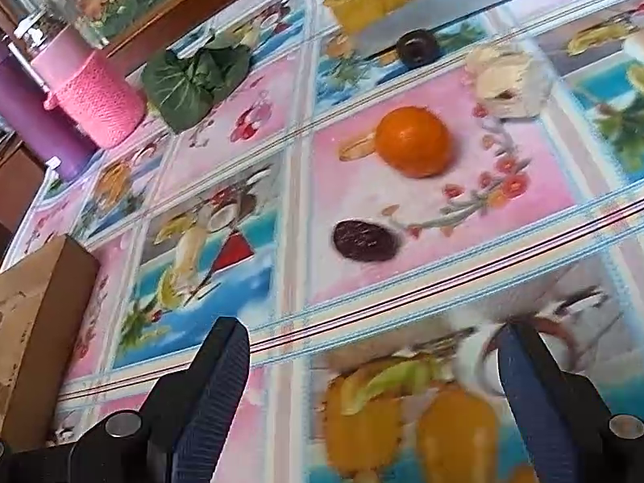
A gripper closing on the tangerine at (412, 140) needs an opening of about 4 cm.
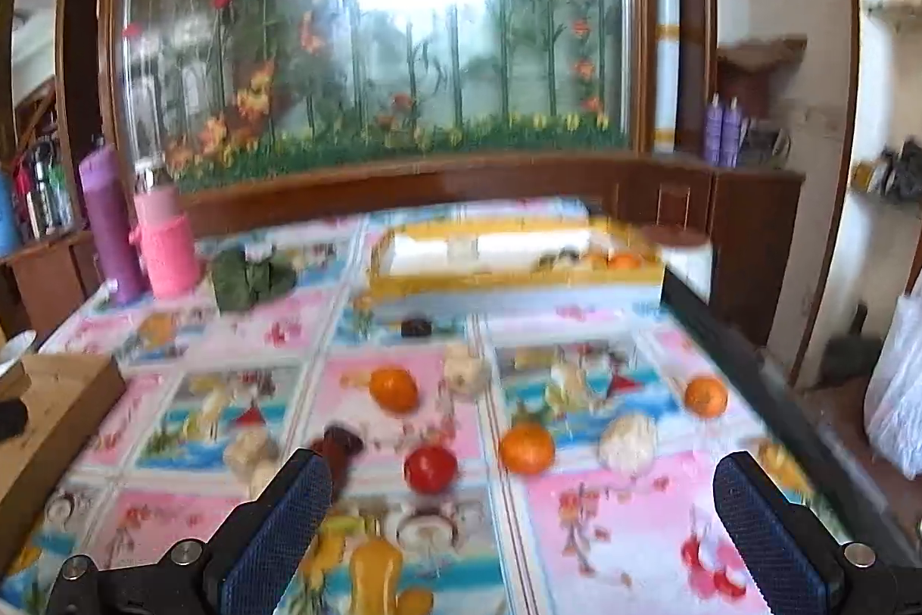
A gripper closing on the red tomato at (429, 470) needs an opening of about 3 cm.
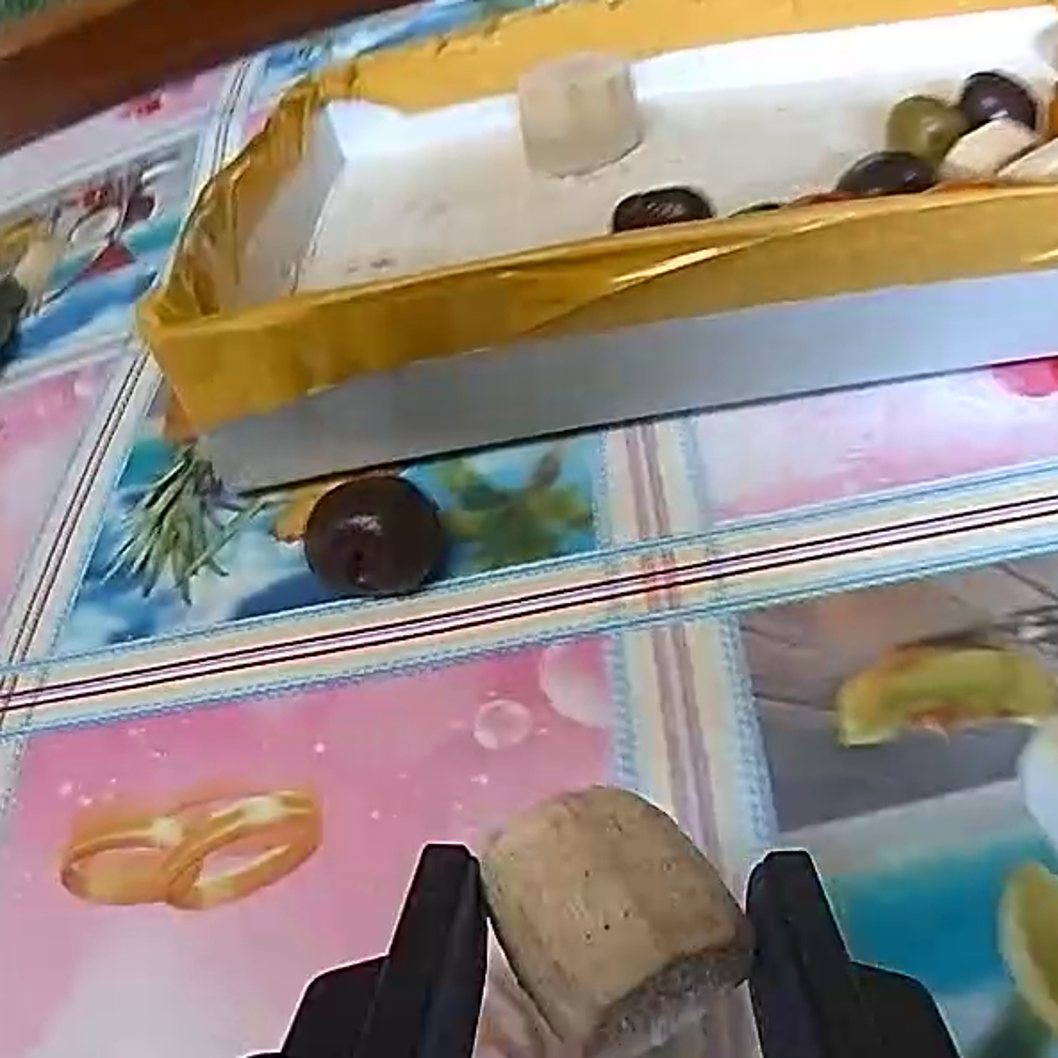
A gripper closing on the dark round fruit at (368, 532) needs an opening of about 3 cm.
